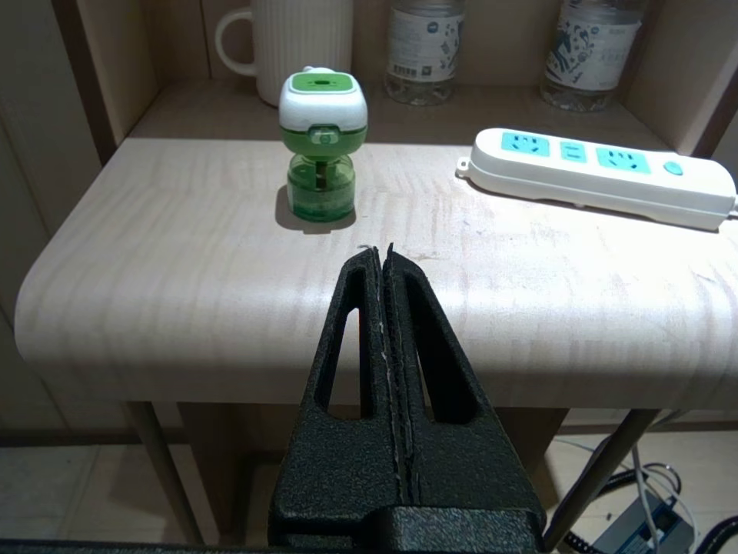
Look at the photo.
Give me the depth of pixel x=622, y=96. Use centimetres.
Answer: 52.4 cm, roughly.
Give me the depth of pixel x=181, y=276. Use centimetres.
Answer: 29.2 cm, roughly.
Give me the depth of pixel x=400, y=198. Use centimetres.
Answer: 36.3 cm, roughly.
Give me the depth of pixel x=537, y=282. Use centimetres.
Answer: 30.0 cm, roughly.
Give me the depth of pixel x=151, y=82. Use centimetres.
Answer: 47.0 cm, roughly.
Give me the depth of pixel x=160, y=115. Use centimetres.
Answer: 44.7 cm, roughly.
